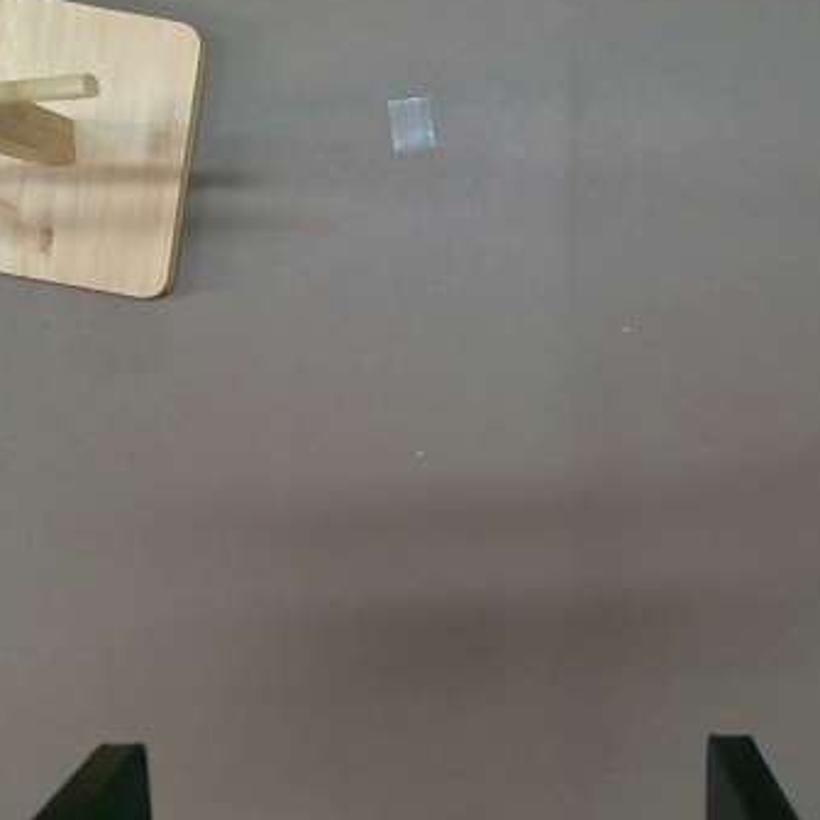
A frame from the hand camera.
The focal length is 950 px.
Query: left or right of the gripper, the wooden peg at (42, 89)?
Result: Left.
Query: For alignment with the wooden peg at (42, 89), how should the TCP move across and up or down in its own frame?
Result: 7.0 inches to the left and 6.8 inches up.
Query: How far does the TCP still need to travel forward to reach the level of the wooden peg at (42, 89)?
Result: Roughly 9.6 inches.
